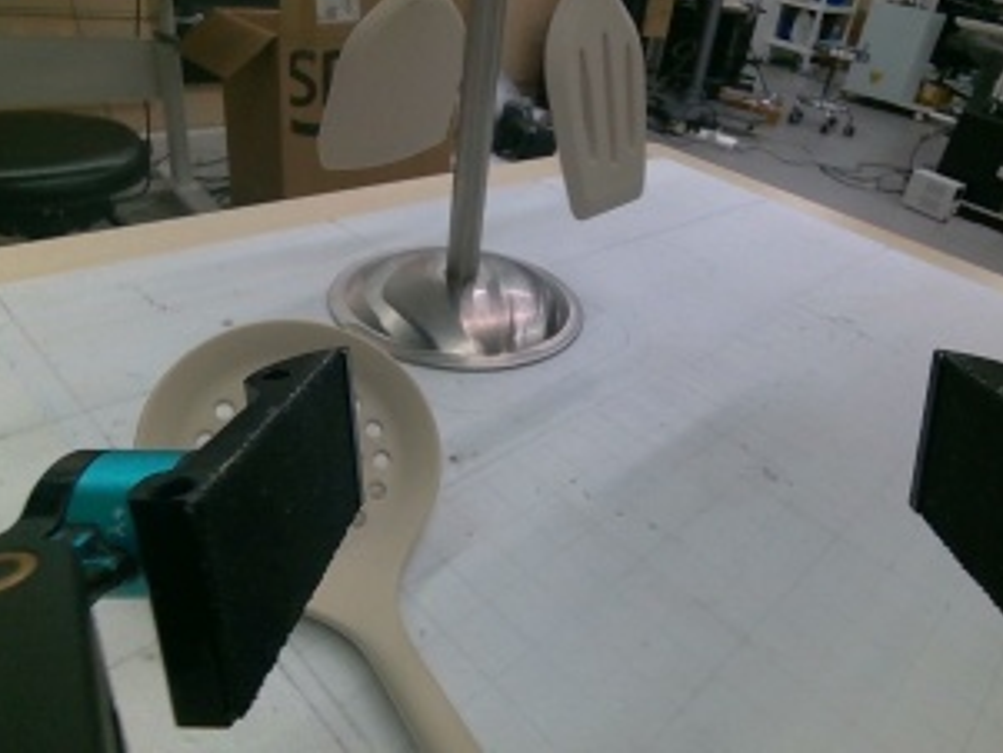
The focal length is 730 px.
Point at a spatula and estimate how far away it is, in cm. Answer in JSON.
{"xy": [391, 98], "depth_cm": 33.3}
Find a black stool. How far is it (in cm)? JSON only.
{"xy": [24, 171], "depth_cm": 98.2}
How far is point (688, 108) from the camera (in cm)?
351.8
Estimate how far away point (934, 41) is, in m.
4.56
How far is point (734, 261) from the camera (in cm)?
55.6
